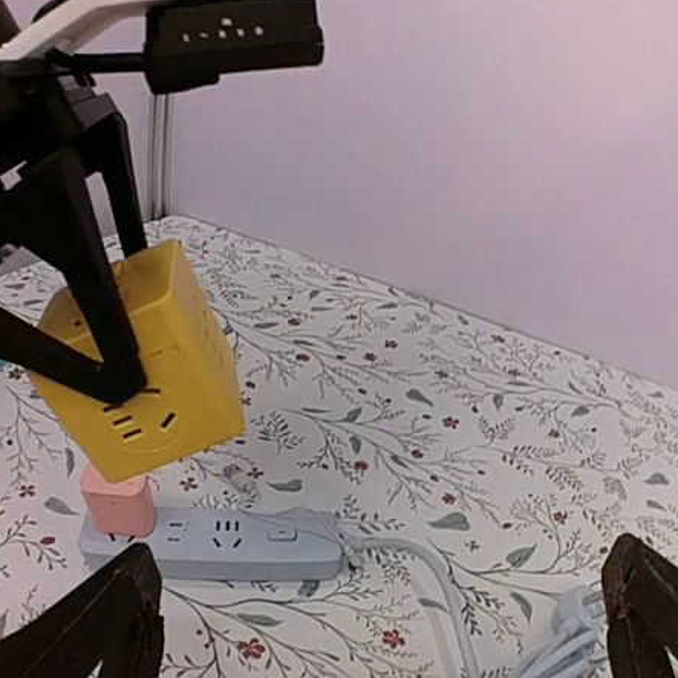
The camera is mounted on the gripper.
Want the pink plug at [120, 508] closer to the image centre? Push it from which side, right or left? Left.
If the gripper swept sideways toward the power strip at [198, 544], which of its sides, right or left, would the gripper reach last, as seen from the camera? Left.
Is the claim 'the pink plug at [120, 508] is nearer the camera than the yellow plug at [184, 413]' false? Yes.
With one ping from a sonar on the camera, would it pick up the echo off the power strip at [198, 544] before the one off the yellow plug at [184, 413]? No.
